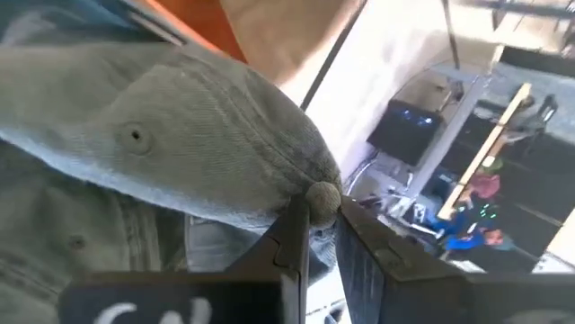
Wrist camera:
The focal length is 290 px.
**Question:** Could you estimate how much farther the grey-green hat at pixel (171,135) is from the camera than the surface at (80,290)? (Unit: meters) Leave out the unit.
**Answer:** 0.066

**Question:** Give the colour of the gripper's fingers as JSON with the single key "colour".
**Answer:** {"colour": "black"}

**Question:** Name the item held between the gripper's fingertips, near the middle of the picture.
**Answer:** It is the round fabric-covered button on top of a cap.

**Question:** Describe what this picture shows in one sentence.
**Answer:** A dark two-fingered gripper pinches a grey-green fabric cap by the button on its crown, with a blurry, sideways view of a cluttered room behind it.

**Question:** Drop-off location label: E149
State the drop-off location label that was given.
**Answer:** E149

